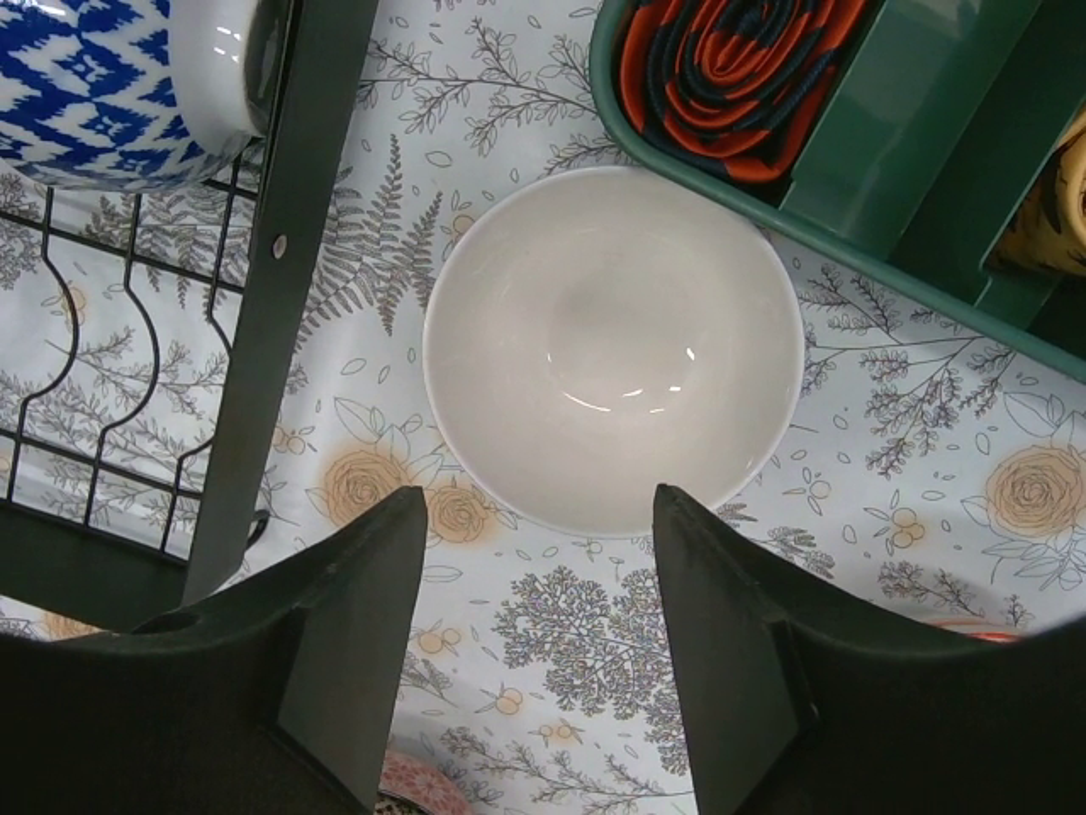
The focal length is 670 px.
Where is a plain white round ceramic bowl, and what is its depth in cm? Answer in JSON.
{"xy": [613, 343], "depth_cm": 26.7}
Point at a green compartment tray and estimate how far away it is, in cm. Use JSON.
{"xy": [956, 97], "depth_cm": 23.2}
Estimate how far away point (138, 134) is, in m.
0.18
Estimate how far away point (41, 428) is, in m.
0.31
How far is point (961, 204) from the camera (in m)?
0.21
